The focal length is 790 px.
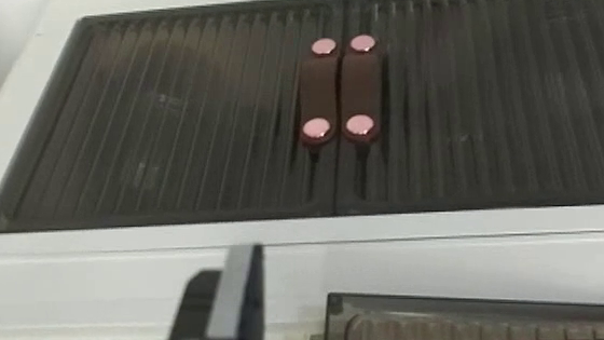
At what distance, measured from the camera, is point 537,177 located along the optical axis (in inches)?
15.75

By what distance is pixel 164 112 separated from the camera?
0.495m

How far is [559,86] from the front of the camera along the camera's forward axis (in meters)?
0.446

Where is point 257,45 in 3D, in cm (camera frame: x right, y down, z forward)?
(-3.0, -8.3, 53.1)

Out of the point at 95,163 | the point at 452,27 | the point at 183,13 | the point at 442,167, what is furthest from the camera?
the point at 183,13

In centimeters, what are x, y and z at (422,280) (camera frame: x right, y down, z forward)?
(5.6, 5.2, 36.9)

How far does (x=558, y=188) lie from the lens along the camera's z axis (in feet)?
1.283

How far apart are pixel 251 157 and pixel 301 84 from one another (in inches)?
2.20

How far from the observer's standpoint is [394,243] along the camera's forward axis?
15.13 inches

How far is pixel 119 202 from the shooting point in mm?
442

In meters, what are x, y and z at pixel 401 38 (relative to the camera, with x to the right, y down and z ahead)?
(0.064, -0.085, 0.509)

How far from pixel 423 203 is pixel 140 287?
0.483 ft

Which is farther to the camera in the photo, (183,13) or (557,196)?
(183,13)

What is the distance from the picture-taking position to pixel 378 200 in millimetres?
406

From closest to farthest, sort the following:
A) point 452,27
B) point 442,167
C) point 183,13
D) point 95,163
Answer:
point 442,167 < point 95,163 < point 452,27 < point 183,13

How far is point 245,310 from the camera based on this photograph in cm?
13.1

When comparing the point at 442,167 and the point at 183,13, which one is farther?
the point at 183,13

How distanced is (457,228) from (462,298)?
3.9 cm

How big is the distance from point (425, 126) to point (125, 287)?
184 millimetres

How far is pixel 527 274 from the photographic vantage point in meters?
0.360

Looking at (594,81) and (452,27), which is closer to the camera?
(594,81)

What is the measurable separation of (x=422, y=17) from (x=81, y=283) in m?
0.275

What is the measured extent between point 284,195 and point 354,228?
1.87 inches
